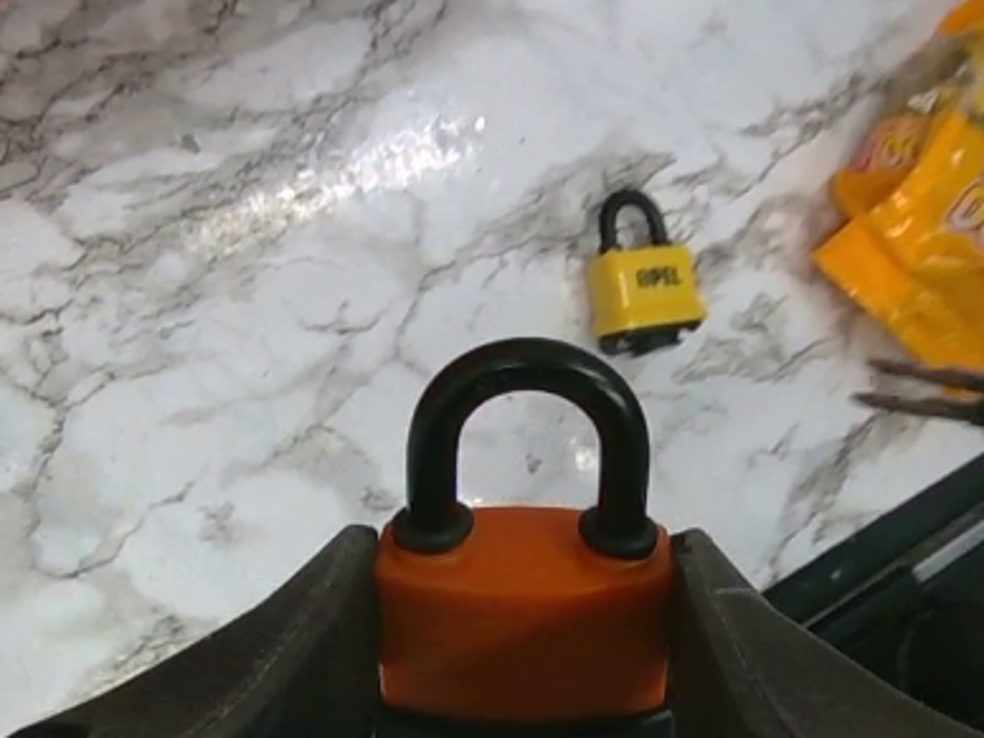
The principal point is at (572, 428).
### Output the position of the black shackle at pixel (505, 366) relative to the camera: x, y, z in centimeters, axes x forward, y left, z up.
[12.5, 0.8, 0.8]

